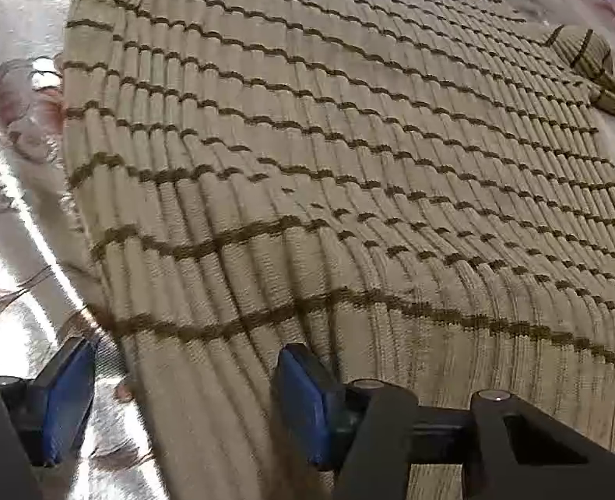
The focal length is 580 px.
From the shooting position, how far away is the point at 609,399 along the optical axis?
7.88 inches

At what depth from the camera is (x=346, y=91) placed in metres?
0.283

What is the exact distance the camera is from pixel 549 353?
0.189 metres

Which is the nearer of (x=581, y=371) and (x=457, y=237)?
(x=581, y=371)

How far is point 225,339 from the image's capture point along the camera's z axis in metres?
0.165

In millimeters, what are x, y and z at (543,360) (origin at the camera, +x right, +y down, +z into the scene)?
(83, 38, 188)

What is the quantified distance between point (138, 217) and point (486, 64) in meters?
0.286

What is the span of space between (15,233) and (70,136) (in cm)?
4.3

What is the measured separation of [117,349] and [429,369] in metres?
0.092

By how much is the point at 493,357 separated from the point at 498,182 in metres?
0.137

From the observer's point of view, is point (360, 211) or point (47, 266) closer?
point (47, 266)

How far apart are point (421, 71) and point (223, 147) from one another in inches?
6.50

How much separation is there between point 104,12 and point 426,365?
199mm

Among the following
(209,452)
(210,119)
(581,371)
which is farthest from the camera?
(210,119)

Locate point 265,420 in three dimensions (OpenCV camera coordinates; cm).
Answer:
(-1.1, 4.7, 15.7)

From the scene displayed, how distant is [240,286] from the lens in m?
0.170

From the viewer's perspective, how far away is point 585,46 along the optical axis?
0.448m

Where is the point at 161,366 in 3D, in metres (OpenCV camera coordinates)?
(-0.039, 0.032, 0.152)

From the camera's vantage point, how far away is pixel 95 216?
0.170 m

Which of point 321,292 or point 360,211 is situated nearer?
point 321,292

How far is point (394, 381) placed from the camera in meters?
0.164

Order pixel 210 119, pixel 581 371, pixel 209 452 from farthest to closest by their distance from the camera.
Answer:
pixel 210 119 > pixel 581 371 > pixel 209 452

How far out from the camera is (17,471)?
0.067 m
